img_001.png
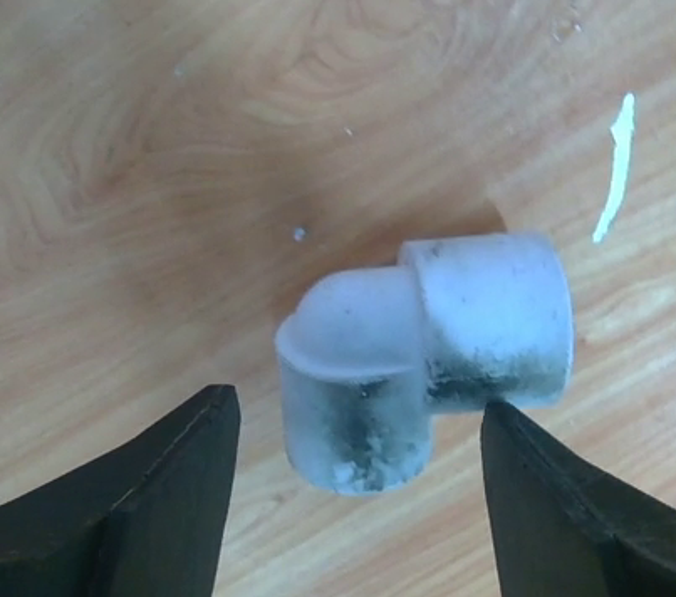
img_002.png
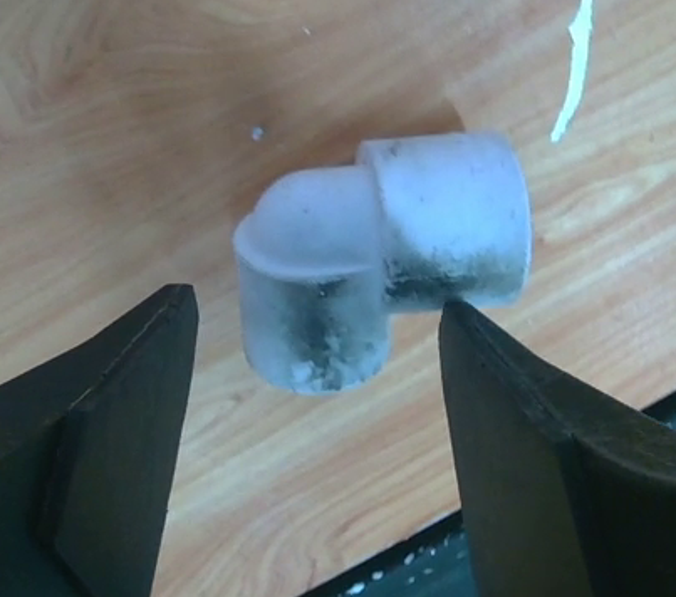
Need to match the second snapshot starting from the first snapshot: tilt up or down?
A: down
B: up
A
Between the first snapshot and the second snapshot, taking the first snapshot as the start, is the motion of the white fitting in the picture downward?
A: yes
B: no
B
